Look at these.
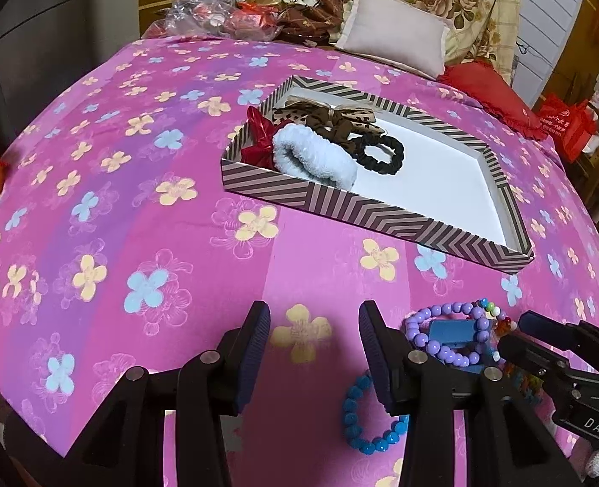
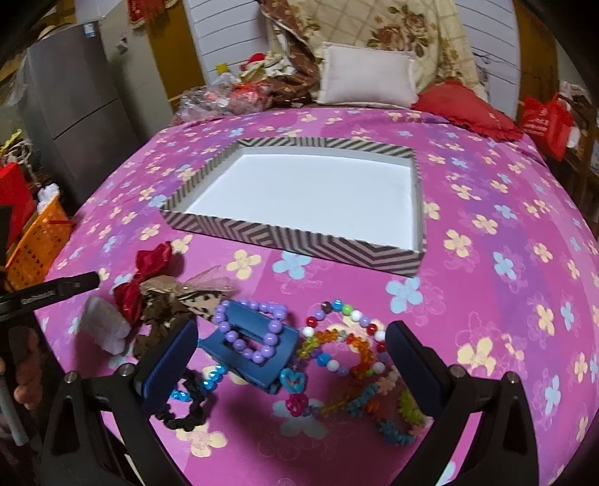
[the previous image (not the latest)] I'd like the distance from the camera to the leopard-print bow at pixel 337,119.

29.0 cm

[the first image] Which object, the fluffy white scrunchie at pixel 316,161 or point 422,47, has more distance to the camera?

Point 422,47

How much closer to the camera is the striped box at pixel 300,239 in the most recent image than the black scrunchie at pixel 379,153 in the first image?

8.0 cm

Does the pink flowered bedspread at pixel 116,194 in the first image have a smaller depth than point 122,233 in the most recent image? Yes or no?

Yes

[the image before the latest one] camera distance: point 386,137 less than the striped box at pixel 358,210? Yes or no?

No

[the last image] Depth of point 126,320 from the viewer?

19.3 cm

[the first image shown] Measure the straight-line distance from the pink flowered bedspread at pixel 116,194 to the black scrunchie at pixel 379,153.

30.4 cm

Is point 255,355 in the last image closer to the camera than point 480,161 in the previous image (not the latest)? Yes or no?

Yes

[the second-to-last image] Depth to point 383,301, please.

19.3 cm

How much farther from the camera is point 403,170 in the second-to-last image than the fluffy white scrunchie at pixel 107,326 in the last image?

11.1 cm

